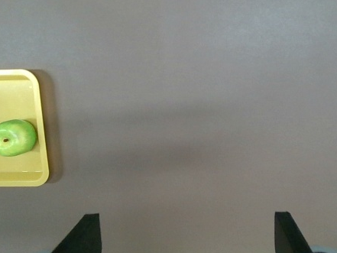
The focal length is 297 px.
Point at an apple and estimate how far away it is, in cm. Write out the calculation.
Position in the image: (13, 138)
Edges: (8, 121), (18, 154)
Apparent span = √((18 - 8)² + (154 - 121)²) = 34 px
True span ≈ 7.5 cm
Depth = focal length × true span / apparent span = 297 × 7.5 / 34 = 65.5 cm
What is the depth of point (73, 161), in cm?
68.7
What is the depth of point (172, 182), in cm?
68.0
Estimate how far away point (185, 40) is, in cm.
62.6
